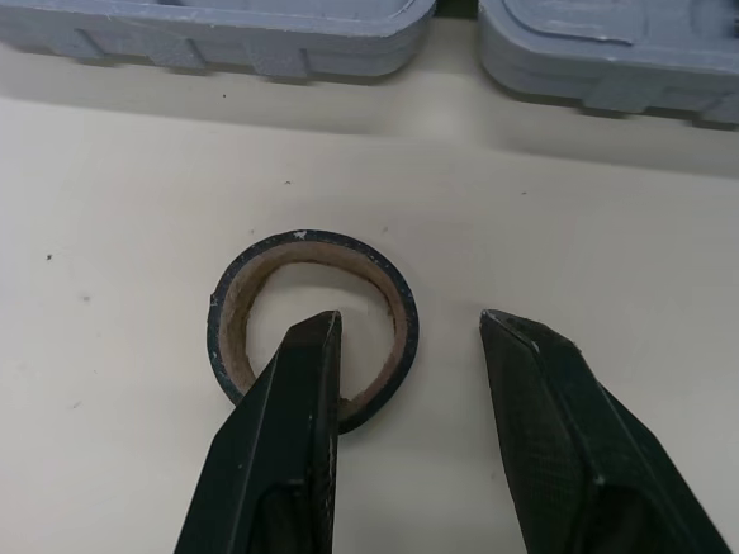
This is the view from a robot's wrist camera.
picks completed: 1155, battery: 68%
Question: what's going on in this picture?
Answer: a black gripper is open over a white surface with one of its fingers reaching over a roll of dark tape, and two grey-blue plastic containers sit behind.

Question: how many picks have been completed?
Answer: 1155 picks have been completed.

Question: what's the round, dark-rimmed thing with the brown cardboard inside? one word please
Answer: tape

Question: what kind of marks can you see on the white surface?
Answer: it has a few small dark specks scattered over it.

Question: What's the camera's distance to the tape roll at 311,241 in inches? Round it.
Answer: 4

